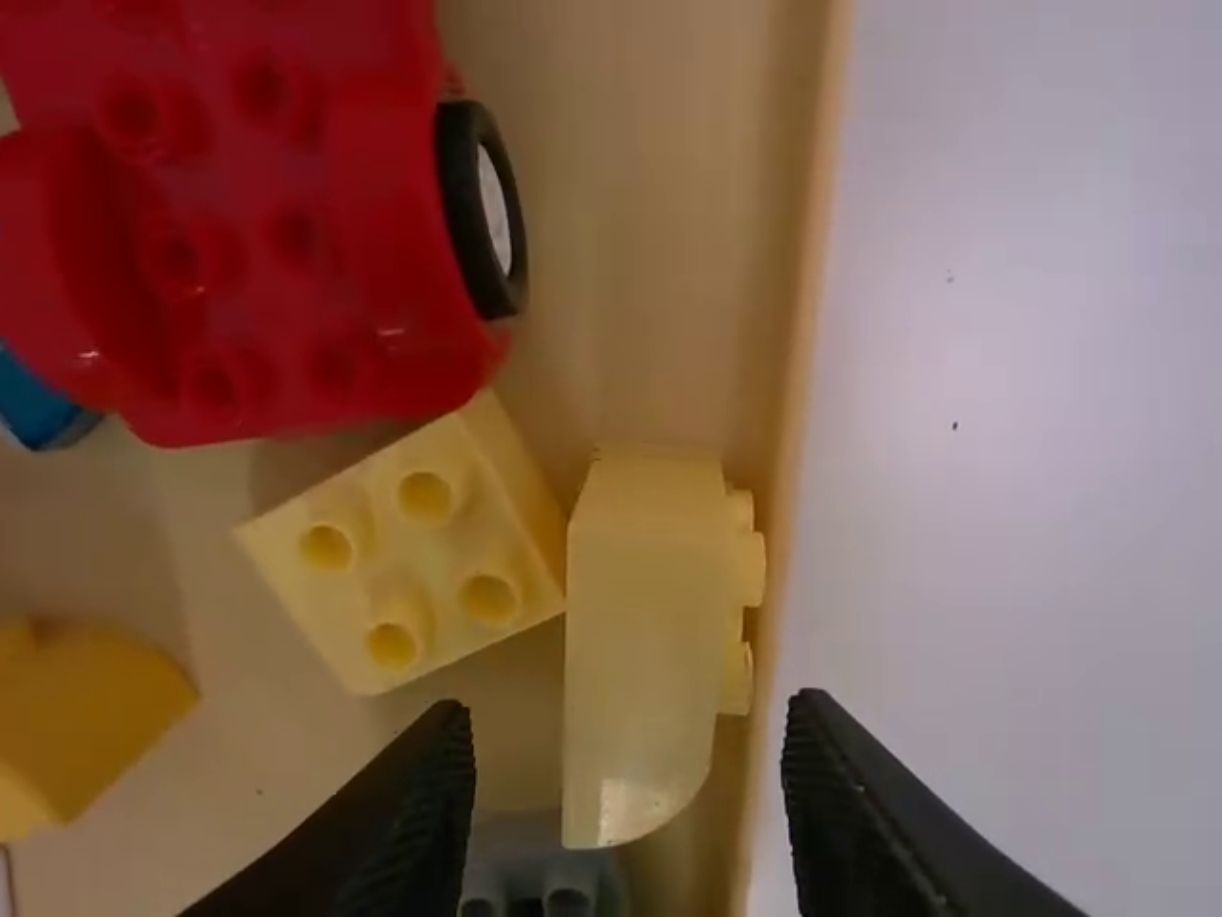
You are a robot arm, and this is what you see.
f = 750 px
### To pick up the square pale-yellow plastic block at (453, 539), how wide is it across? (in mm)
42

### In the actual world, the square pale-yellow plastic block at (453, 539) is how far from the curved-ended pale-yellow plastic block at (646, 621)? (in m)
0.030

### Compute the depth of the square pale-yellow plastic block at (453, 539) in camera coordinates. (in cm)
10.4

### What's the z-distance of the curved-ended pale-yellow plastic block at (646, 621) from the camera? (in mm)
92

